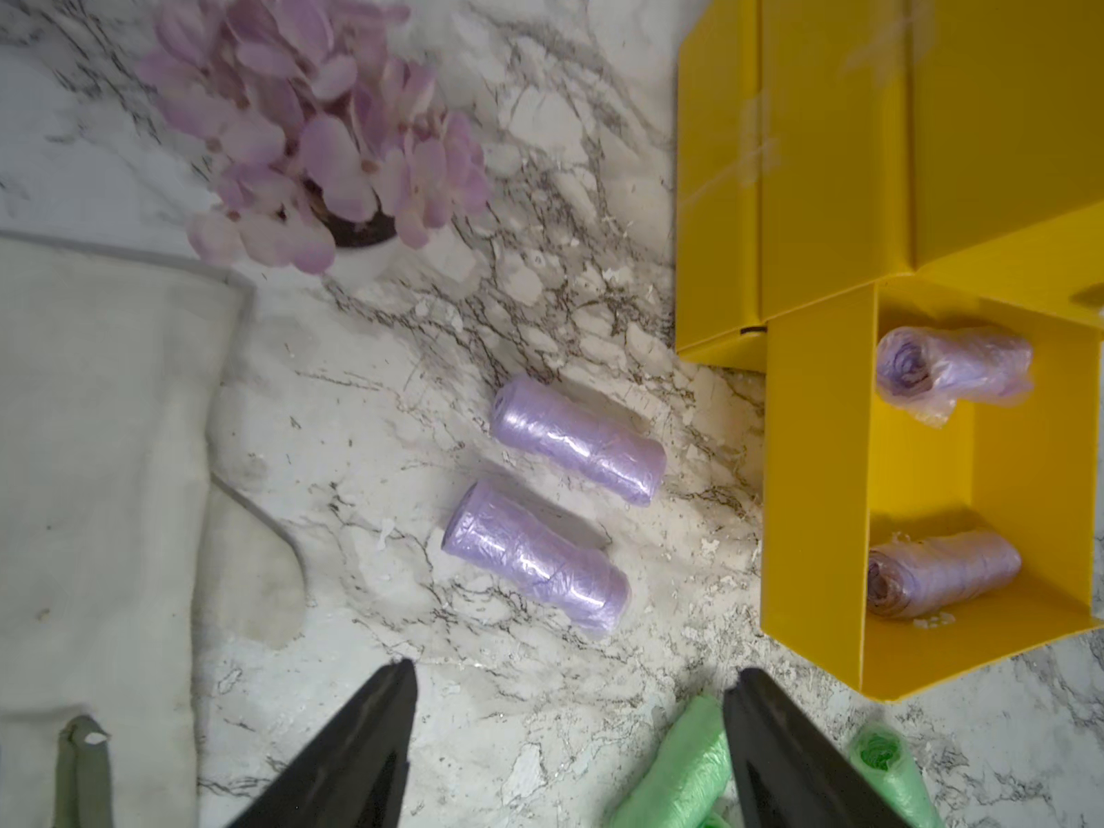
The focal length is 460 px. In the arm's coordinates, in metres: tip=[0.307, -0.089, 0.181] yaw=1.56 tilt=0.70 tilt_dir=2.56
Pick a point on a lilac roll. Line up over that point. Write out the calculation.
Lilac roll: at (497, 536)
Going straight down, the gripper lands at: (435, 556)
Offset right in the image ≈ 0.024 m
Offset up in the image ≈ 0.012 m
Image right, in the arm's axes = (cos(yaw), sin(yaw)) = (cos(1.56), sin(1.56)) = (0.011, 1.000)
Image up, in the arm's axes = (-sin(yaw), cos(yaw)) = (-1.000, 0.011)
Move = offset right × image right + offset up × image up = 0.024 × (0.011, 1.000) + 0.012 × (-1.000, 0.011) = (-0.012, 0.024) m
Goal = tip + move = (0.307, -0.089) + (-0.012, 0.024) = (0.295, -0.065) m
Distance to move = √((-0.012)² + 0.024²) = 0.027 m
Lined up already (within 0.02 m)? 0.027 ≥ 0.02, so no
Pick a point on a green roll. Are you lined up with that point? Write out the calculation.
Green roll: at (672, 800)
Going straight down, the gripper lands at: (435, 556)
Offset right in the image ≈ 0.125 m
Offset up in the image ≈ -0.128 m
Image right, in the arm's axes = (cos(yaw), sin(yaw)) = (cos(1.56), sin(1.56)) = (0.011, 1.000)
Image up, in the arm's axes = (-sin(yaw), cos(yaw)) = (-1.000, 0.011)
Move = offset right × image right + offset up × image up = 0.125 × (0.011, 1.000) + (-0.128) × (-1.000, 0.011) = (0.129, 0.124) m
Goal = tip + move = (0.307, -0.089) + (0.129, 0.124) = (0.436, 0.035) m
Distance to move = √(0.129² + 0.124²) = 0.179 m
Lined up (within 0.02 m)? 0.179 ≥ 0.02, so no
